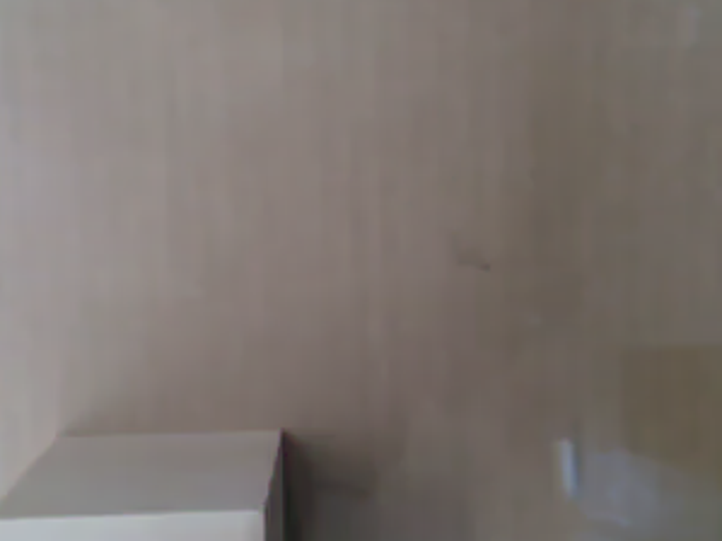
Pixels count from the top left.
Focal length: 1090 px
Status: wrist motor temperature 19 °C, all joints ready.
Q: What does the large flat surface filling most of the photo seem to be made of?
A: It looks like wood or a wood-look material with a faint grain.
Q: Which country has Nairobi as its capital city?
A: Nairobi is the capital of Kenya.
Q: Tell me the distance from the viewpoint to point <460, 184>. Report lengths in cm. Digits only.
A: 27.7
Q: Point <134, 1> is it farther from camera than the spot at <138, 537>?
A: Yes.
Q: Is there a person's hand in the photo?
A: No, there's no hand in view.
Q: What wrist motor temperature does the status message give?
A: 19 °C
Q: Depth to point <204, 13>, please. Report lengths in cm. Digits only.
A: 27.2
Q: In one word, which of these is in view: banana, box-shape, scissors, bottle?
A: Box-shape
